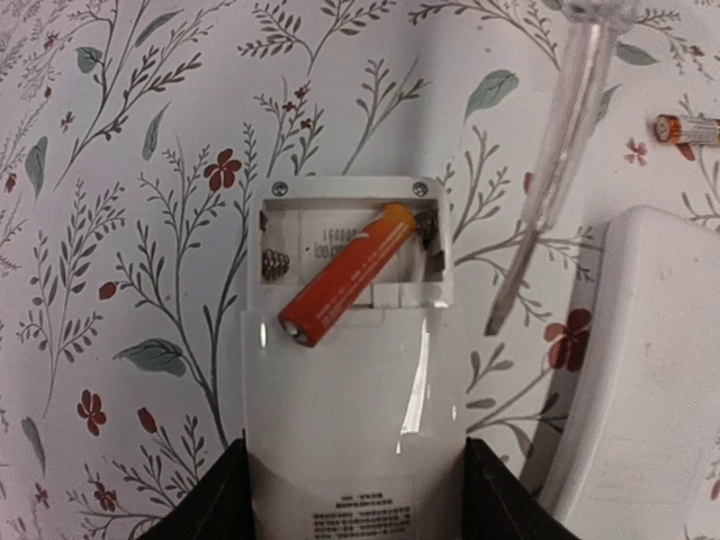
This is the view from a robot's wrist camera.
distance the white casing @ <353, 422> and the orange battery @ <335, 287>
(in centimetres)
3.2 cm

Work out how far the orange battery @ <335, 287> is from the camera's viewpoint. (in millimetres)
84 mm

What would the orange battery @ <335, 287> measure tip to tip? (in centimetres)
4.1 cm

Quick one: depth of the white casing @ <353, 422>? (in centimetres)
8.4 cm

